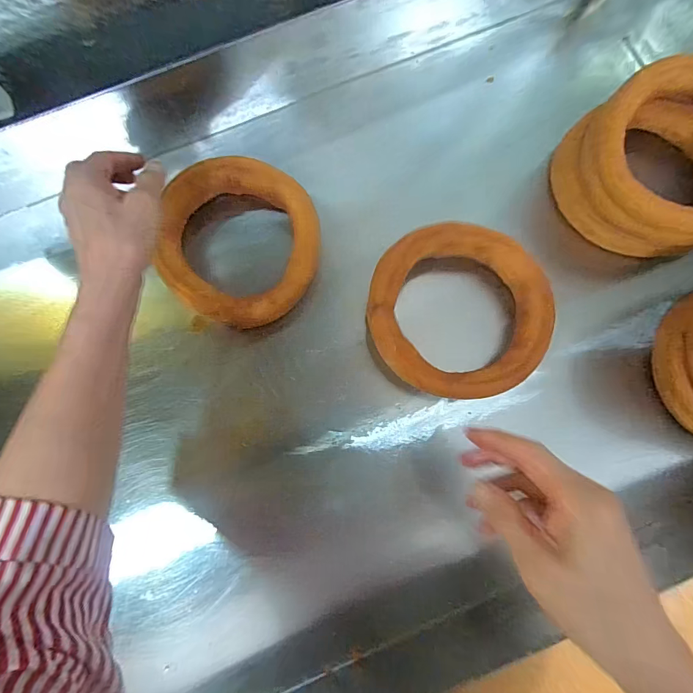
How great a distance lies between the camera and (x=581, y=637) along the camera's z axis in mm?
199

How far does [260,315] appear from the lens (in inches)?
15.62

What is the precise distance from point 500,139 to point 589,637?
2.316 ft

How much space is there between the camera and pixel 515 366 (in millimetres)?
382

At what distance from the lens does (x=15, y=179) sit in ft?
1.46

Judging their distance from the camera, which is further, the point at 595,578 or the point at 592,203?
the point at 592,203

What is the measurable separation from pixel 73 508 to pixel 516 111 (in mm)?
775

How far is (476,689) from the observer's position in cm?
47.6

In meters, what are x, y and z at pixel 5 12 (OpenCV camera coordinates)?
(-0.286, -0.279, 0.321)

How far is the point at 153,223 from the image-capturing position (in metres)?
0.31

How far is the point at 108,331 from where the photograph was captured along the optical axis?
269mm

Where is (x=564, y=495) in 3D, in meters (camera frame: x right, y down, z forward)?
(0.123, 0.084, 0.217)

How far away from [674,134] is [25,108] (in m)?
0.70

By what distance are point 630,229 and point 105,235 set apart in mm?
472

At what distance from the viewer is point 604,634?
0.20 meters

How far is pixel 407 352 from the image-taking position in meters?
0.38

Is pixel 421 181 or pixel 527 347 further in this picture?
pixel 421 181

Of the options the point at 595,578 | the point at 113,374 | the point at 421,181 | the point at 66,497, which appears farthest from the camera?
the point at 421,181

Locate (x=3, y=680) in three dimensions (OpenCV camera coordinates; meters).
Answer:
(-0.162, 0.158, 0.181)

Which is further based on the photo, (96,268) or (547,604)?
(96,268)

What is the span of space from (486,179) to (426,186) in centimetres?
11.4

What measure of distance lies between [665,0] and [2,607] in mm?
806

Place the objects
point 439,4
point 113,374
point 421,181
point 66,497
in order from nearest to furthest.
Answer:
point 66,497
point 113,374
point 439,4
point 421,181
